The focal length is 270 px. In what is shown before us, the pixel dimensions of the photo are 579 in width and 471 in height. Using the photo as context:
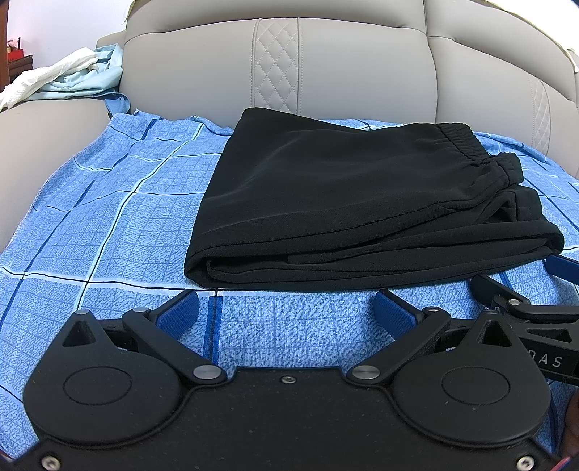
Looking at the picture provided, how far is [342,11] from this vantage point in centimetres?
39.2

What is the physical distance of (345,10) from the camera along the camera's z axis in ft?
1.281

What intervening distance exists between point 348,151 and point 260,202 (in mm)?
126

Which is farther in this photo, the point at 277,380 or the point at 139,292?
the point at 139,292

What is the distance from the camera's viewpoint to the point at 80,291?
143 millimetres

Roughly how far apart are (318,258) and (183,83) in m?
0.448

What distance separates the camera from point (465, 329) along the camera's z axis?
3.06 inches

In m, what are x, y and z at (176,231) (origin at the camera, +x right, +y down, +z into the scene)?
(-0.085, 0.003, 0.190)

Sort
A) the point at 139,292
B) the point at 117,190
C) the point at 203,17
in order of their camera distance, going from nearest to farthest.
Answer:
the point at 139,292 < the point at 117,190 < the point at 203,17

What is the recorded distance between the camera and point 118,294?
5.68 inches

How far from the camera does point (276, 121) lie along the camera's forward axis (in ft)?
0.977

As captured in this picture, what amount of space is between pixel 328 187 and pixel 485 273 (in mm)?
132

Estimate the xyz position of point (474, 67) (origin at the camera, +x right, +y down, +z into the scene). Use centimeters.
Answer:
(40.6, -34.9, 40.0)

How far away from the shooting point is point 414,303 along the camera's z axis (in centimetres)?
14.0

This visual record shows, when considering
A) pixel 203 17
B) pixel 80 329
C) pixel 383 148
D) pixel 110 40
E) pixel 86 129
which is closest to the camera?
pixel 80 329

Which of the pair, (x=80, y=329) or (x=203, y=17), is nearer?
(x=80, y=329)

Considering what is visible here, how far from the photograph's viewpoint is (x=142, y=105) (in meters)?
0.438

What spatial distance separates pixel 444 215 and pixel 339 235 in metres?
0.081

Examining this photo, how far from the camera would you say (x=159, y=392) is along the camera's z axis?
0.158ft

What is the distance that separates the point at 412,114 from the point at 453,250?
0.396 meters

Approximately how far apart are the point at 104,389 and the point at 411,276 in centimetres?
15.6

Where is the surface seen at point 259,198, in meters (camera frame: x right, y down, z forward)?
(-0.020, -0.020, 0.181)

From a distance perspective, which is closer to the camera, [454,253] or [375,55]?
[454,253]
